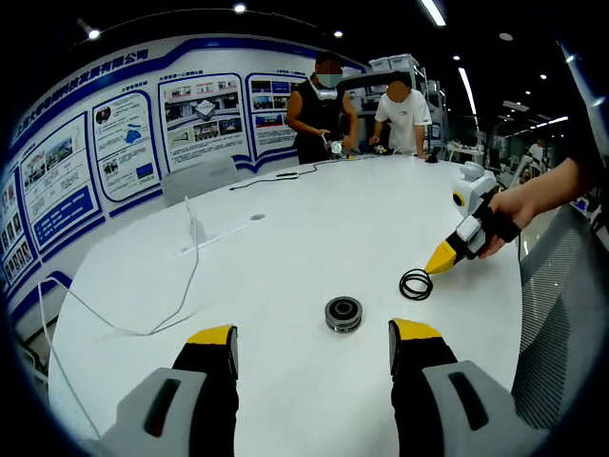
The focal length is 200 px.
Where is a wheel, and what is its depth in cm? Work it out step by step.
Pixel: (343, 312)
Edge pixels: (324, 314), (362, 314)
Apparent size = 362 - 324 = 38 px
Physical size ≈ 4.0 cm
Depth = focal length * physical size / apparent size = 200 * 4.0 / 38 = 21.1 cm
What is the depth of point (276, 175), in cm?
96.4
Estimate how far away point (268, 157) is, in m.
2.30
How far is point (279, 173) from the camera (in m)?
1.11
